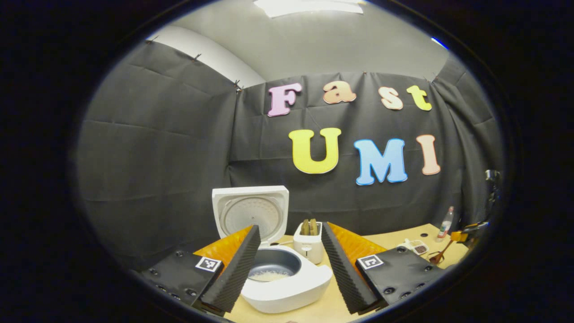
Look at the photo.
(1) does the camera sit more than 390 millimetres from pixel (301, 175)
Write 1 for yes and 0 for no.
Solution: 1
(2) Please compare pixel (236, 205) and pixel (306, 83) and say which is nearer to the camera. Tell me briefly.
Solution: It's pixel (236, 205).
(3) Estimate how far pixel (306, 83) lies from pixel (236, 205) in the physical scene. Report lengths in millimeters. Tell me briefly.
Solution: Roughly 1185 millimetres in a straight line.
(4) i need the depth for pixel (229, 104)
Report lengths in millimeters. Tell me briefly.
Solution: Pixel (229, 104) sits about 1179 millimetres away.
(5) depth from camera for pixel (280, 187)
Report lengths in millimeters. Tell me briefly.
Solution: Close to 484 millimetres.
